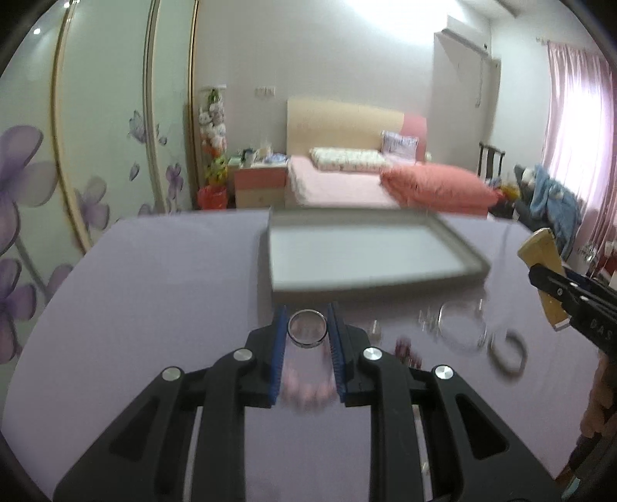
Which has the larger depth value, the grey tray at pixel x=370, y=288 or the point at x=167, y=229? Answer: The point at x=167, y=229.
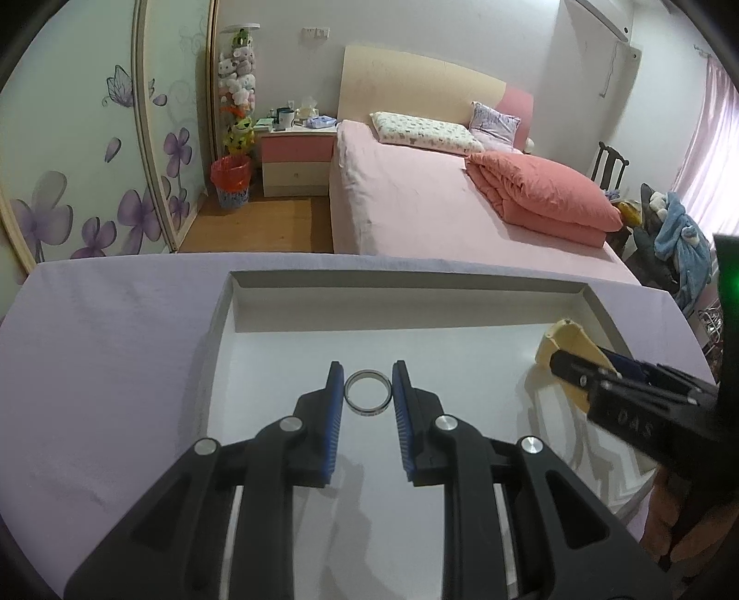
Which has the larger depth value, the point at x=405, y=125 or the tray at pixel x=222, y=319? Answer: The point at x=405, y=125.
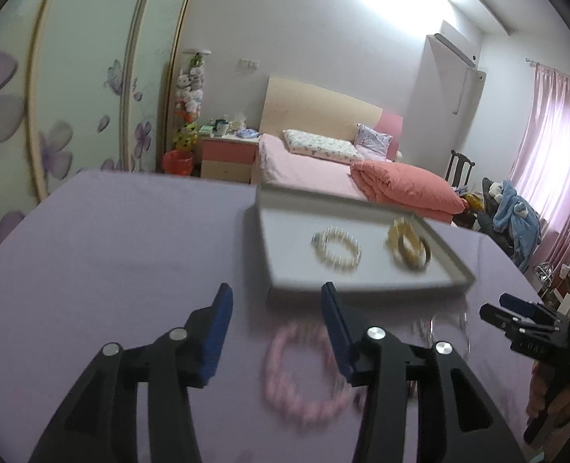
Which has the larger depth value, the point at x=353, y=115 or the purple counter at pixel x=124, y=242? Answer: The point at x=353, y=115.
